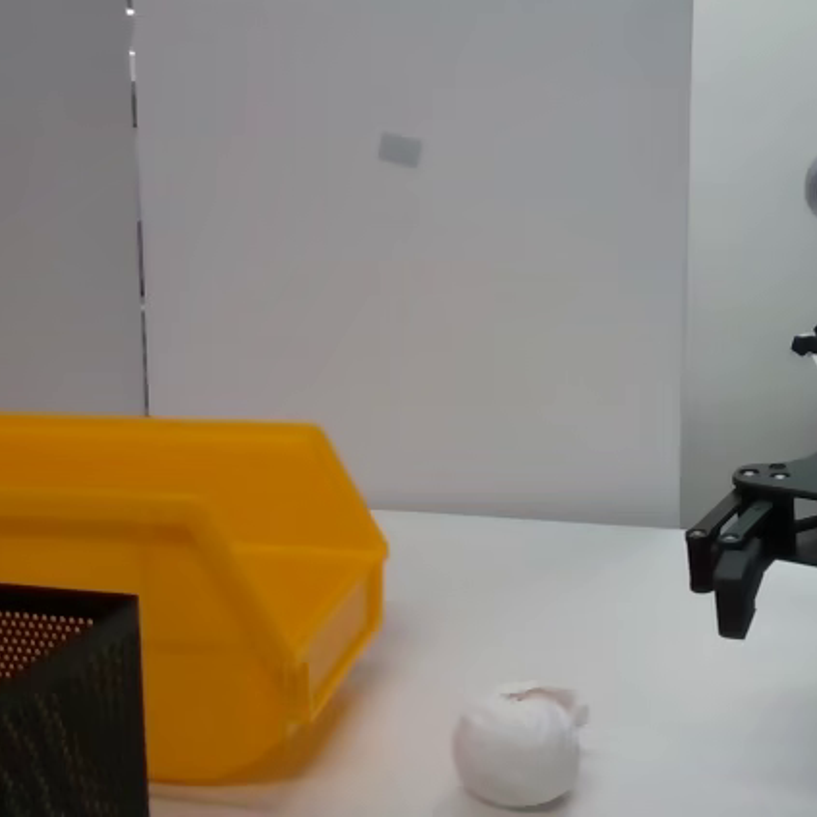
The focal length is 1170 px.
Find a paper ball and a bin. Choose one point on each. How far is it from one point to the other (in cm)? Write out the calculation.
Paper ball: at (520, 744), depth ≈ 44.8 cm
Bin: at (167, 566), depth ≈ 44.1 cm
Gap in the image plane ≈ 14.9 cm
Depth gap = 44.8 - 44.1 = 0.7 cm
Total distance = √(gap in the image plane² + depth gap²) = √(14.9² + 0.7²) = 14.9 cm
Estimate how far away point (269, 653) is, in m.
0.440
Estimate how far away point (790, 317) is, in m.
2.561
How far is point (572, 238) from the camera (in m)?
0.840
